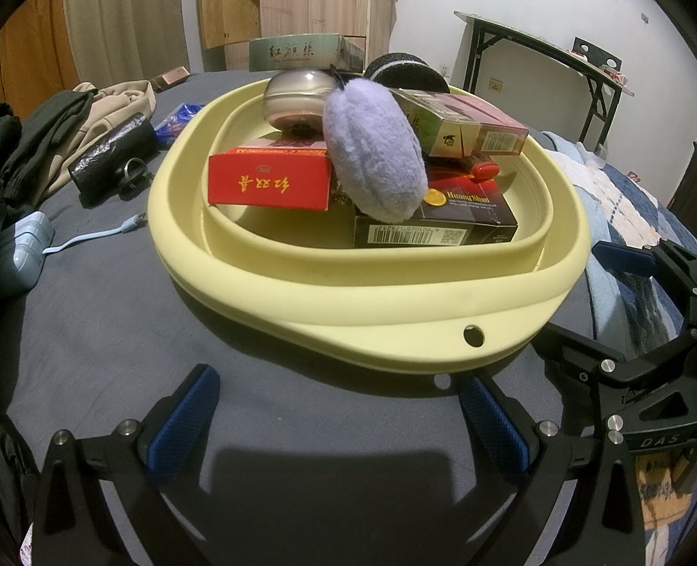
Measured from the camera, the red box near (269, 183) is 4.0 in away.
Measured from the camera, the dark Huang Shan box near (460, 213) is 4.5 in away.
The photo places the red-and-gold carton near (460, 121) at a depth of 4.1 in.
The straight-line distance between the red-and-gold carton near (460, 121) and the black pouch near (109, 158) is 9.9 in.
From where the picture was taken, the black pouch near (109, 158) is about 5.8 in away.
The estimated distance from the dark Huang Shan box near (460, 213) to the red box near (269, 183) is 3.2 in.
Measured in 3D, the distance from the pale yellow basin near (386, 306) to point (398, 238) is 2.0 in.
